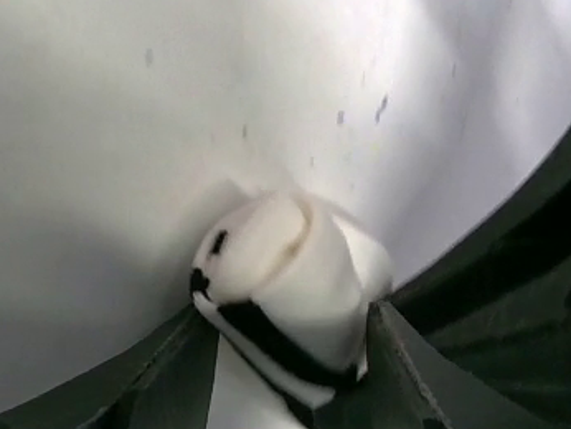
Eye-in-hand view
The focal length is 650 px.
**Question:** Depth-wise, the spot at pixel (151, 121) or the spot at pixel (14, 68): which comes first?
**Answer:** The spot at pixel (14, 68)

**Question:** Estimate depth: the spot at pixel (35, 274).
**Answer:** 4.7 inches

**Question:** What is the depth value of the spot at pixel (482, 345)?
**Answer:** 5.5 inches

**Question:** Is the spot at pixel (217, 258) in front of the spot at pixel (405, 388), as seen from the camera? Reply YES or NO.
**Answer:** NO

**Question:** The spot at pixel (426, 114): more than 9 inches from the lens or not? Reply YES or NO.
**Answer:** NO

